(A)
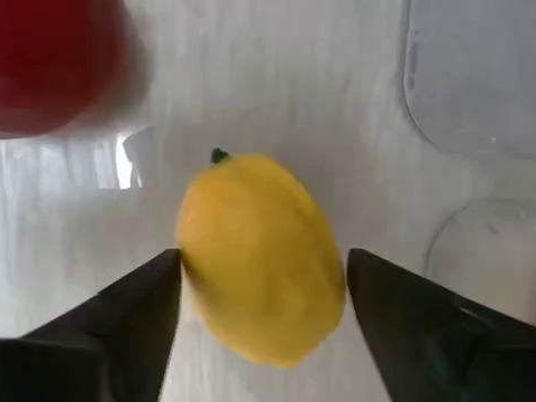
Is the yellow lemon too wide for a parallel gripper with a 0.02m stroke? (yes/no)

yes

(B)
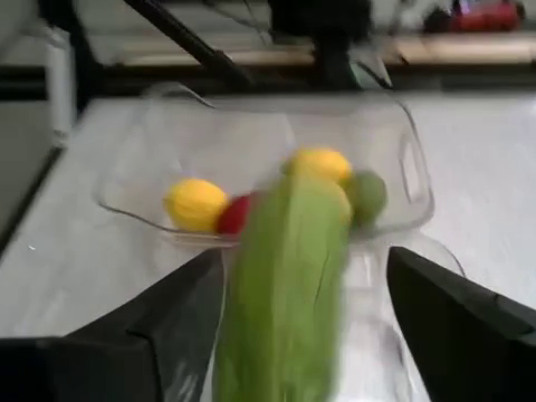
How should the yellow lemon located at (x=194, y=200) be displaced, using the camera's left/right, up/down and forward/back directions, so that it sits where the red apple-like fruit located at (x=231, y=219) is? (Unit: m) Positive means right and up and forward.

+0.035, -0.017, -0.010

